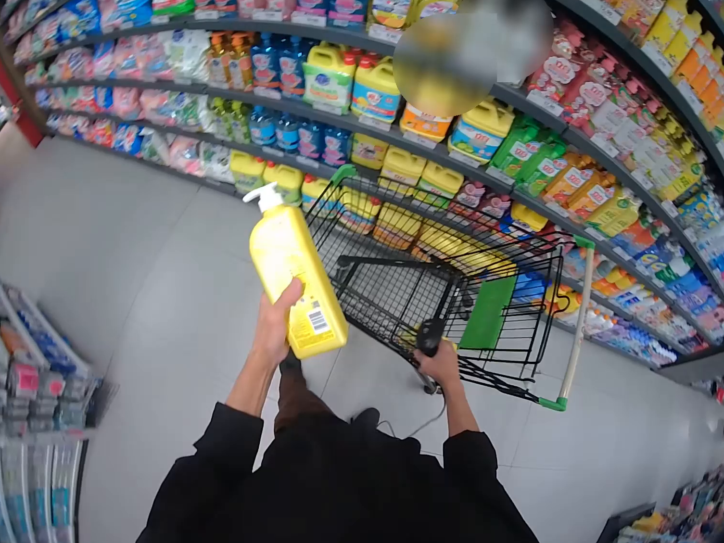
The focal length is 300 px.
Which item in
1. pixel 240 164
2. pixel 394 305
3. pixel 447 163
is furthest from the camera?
pixel 240 164

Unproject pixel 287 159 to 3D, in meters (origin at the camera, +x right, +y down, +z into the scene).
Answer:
(-0.325, -0.489, 1.206)

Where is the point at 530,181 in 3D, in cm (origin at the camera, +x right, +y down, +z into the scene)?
(56.7, -29.5, 84.1)

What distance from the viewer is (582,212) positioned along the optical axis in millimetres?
835

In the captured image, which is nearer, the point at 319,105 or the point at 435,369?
the point at 435,369

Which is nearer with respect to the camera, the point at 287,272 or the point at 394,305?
the point at 287,272

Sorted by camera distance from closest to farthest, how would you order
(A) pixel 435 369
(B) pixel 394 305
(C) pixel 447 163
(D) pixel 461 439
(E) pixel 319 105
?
(D) pixel 461 439
(A) pixel 435 369
(E) pixel 319 105
(C) pixel 447 163
(B) pixel 394 305

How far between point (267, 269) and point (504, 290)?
79.2 cm

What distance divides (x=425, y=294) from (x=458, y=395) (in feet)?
2.182

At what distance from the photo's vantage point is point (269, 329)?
38.6 cm

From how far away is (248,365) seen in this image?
389 mm

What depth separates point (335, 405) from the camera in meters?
1.352

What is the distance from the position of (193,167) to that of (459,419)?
1790mm

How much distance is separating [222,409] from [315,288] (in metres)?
0.239

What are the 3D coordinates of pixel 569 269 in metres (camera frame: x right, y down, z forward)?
(1.003, -0.001, 1.174)

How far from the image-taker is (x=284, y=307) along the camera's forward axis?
0.386 metres

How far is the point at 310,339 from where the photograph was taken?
0.410m

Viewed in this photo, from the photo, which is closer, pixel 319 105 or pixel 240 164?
pixel 319 105

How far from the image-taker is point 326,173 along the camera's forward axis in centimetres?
120.9

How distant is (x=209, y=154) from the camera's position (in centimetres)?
141.8

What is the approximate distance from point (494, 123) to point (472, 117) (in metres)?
0.070

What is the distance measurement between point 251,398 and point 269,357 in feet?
0.238

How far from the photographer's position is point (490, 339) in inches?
33.54
